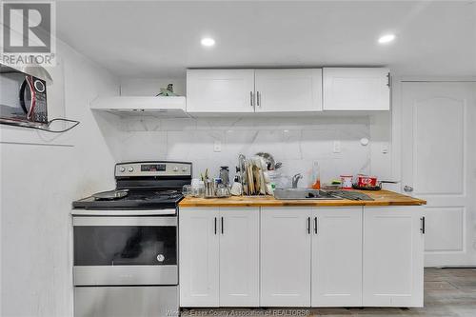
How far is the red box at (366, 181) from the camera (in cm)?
240.2
